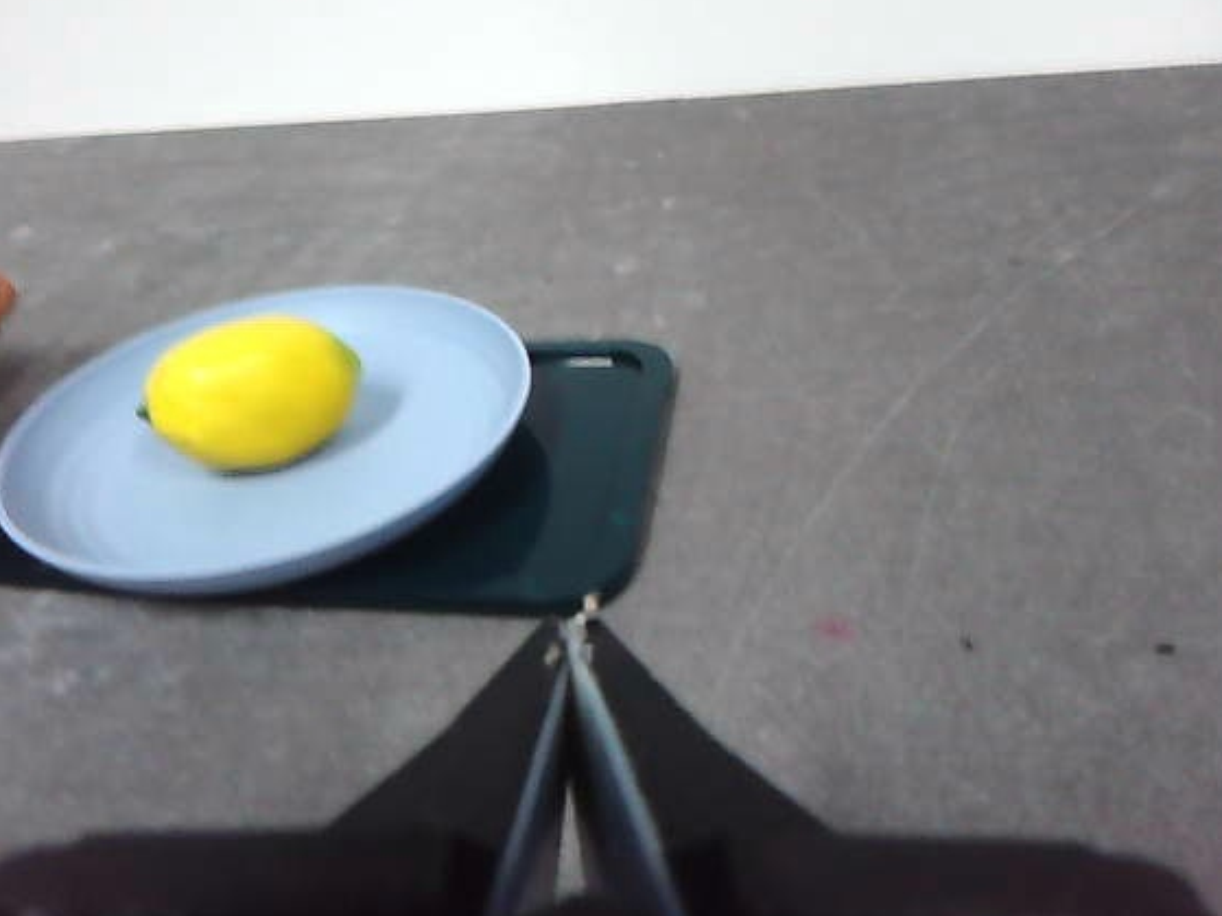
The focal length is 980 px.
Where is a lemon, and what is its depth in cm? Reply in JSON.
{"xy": [252, 390], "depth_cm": 35.0}
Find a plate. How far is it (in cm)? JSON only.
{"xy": [425, 444], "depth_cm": 38.0}
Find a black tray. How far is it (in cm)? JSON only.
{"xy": [586, 479], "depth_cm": 36.0}
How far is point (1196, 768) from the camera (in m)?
0.246
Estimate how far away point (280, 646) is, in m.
0.314
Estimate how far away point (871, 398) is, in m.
0.390
